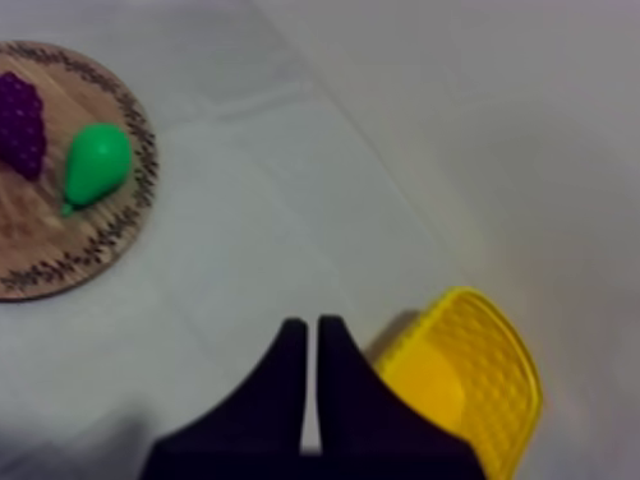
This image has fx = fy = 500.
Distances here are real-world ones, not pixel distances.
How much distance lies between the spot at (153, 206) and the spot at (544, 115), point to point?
44.5cm or so.
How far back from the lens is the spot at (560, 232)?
Somewhere near 56.6cm.
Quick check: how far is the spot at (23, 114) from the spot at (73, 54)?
Estimated: 13.6cm.
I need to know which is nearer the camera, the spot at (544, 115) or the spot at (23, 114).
The spot at (23, 114), it seems.
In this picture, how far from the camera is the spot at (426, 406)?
It's 52.1cm away.
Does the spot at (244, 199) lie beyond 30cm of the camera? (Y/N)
Y
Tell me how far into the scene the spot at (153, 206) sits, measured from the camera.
Close to 46.7cm.
